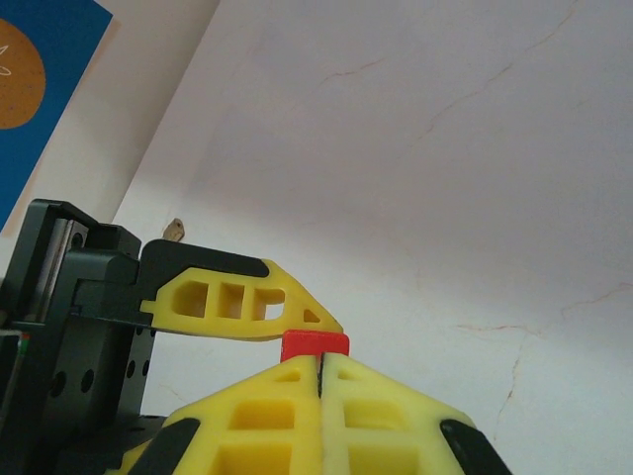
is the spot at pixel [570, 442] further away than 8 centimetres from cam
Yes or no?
yes

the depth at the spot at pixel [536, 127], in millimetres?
approximately 239 millimetres

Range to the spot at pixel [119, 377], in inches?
approximately 5.5 inches

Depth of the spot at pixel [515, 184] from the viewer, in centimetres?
approximately 23.5 centimetres

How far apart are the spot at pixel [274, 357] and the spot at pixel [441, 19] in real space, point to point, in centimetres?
approximately 31.5 centimetres

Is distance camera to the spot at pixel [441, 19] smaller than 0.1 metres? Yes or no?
no

